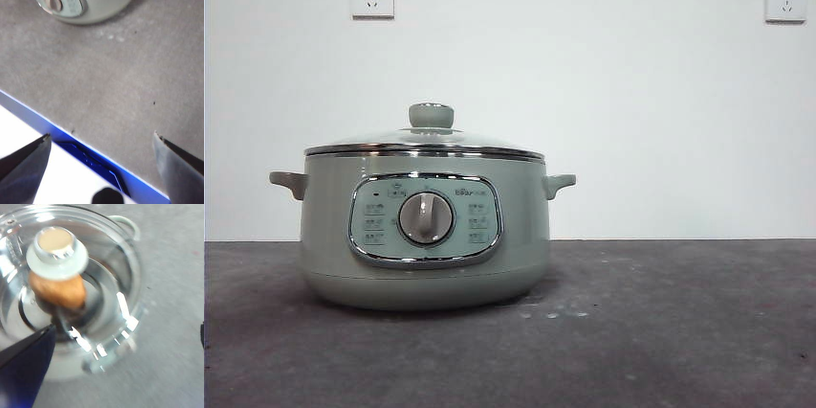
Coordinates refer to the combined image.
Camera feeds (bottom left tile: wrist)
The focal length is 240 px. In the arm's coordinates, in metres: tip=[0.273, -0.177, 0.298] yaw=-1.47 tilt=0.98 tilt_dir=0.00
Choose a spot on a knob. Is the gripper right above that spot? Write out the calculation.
Knob: pixel (56, 252)
Where the gripper would land: (102, 407)
Gap right in the picture ≈ -0.069 m
Gap up in the picture ≈ 0.127 m
Picture right, in the arm's axes = (cos(yaw), sin(yaw)) = (cos(-1.47), sin(-1.47)) = (0.101, -0.995)
Picture up, in the arm's axes = (-sin(yaw), cos(yaw)) = (0.995, 0.101)
Move = gap right × picture right + gap up × picture up = -0.069 × (0.101, -0.995) + 0.127 × (0.995, 0.101) = (0.119, 0.081) m
New position = tip + move = (0.273, -0.177) + (0.119, 0.081) = (0.392, -0.096) m
Distance to move = √(0.119² + 0.081²) = 0.144 m
Lined up (within 0.02 m)? 0.144 ≥ 0.02, so no
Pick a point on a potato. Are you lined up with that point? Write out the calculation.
Potato: pixel (57, 290)
Where the gripper would land: (102, 407)
Gap right in the picture ≈ -0.079 m
Gap up in the picture ≈ 0.134 m
Picture right, in the arm's axes = (cos(yaw), sin(yaw)) = (cos(-1.47), sin(-1.47)) = (0.101, -0.995)
Picture up, in the arm's axes = (-sin(yaw), cos(yaw)) = (0.995, 0.101)
Move = gap right × picture right + gap up × picture up = -0.079 × (0.101, -0.995) + 0.134 × (0.995, 0.101) = (0.125, 0.092) m
New position = tip + move = (0.273, -0.177) + (0.125, 0.092) = (0.398, -0.085) m
Distance to move = √(0.125² + 0.092²) = 0.155 m
Lined up (within 0.02 m)? 0.155 ≥ 0.02, so no
